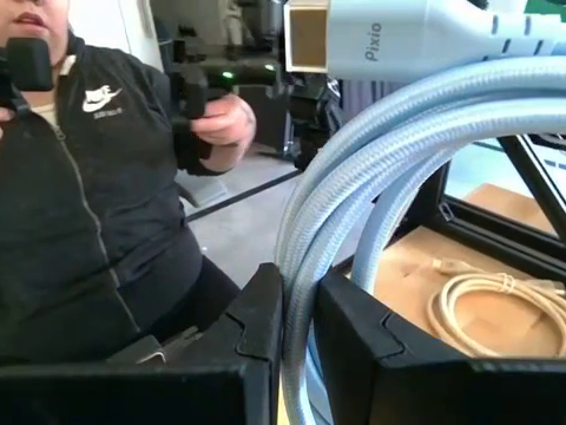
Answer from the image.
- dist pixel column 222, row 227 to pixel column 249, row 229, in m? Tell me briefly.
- About 0.160m apart.
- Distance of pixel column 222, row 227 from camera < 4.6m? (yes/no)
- yes
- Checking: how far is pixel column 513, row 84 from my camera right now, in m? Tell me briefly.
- It's 0.079m away.
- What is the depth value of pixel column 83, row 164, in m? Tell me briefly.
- Approximately 0.589m.
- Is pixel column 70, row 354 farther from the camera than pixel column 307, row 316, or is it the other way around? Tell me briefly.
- The more distant is pixel column 70, row 354.
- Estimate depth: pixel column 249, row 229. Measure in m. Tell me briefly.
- 2.050m, roughly.
